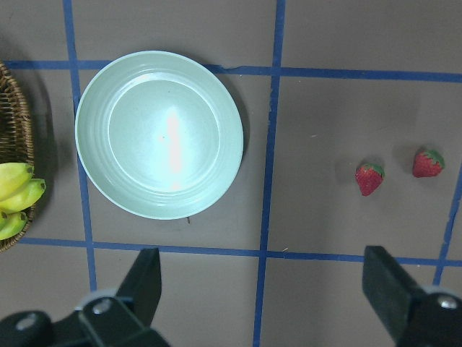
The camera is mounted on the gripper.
**If the hand keeps moving straight where it points, how far until the fingertips are level with the plump red strawberry seen at (369, 175)?
A: 8.0 cm
B: 41.7 cm
C: 24.1 cm
D: 13.9 cm**
C

**how much do we shift the wrist sideways to center the fingers on the plump red strawberry seen at (369, 175)
A: right 13.9 cm
B: left 13.9 cm**
A

